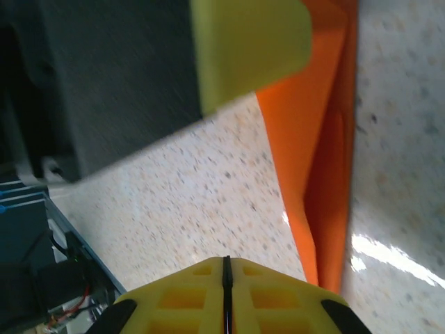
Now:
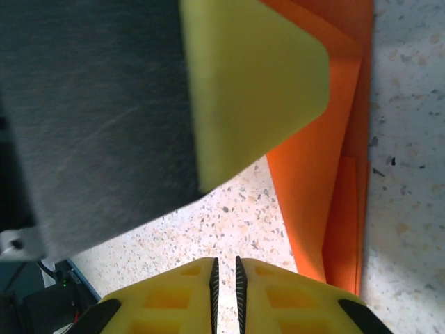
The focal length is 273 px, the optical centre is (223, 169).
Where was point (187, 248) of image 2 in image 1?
[192, 215]
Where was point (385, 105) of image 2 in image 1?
[369, 68]
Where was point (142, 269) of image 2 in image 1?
[149, 240]
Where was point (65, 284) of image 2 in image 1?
[76, 259]
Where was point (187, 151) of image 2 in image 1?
[191, 79]
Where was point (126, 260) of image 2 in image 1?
[134, 232]
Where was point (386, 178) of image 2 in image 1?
[368, 135]
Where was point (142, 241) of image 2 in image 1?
[150, 213]
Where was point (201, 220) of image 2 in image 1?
[206, 187]
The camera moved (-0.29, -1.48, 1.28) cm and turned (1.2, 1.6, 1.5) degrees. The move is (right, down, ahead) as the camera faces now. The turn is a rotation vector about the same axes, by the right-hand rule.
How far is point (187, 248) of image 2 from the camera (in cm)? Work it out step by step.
Same point in image 1: (192, 215)
Lens distortion: small
With the camera's turn undone = (192, 215) rotated by (-1.2, -1.6, -1.5) degrees = (185, 222)
Parallax in y = 222 - 248 = -26 px
Pixels from centre = 222 - 169 = 53 px
Depth = (focal length * move down - pixels from centre * move ahead) / parallax = (273 * (-1.48) - 53 * 1.28) / (-26) = (-404.04 - 67.84) / (-26) = -471.88 / (-26) = 18.1 cm
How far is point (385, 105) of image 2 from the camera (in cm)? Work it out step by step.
Same point in image 1: (369, 68)
Lens distortion: small
With the camera's turn undone = (369, 68) rotated by (-1.2, -1.6, -1.5) degrees = (356, 72)
Parallax in y = 72 - 105 = -33 px
Pixels from centre = 72 - 169 = -97 px
Depth = (focal length * move down - pixels from centre * move ahead) / parallax = (273 * (-1.48) - (-97) * 1.28) / (-33) = (-404.04 - (-124.16)) / (-33) = -279.88 / (-33) = 8.5 cm
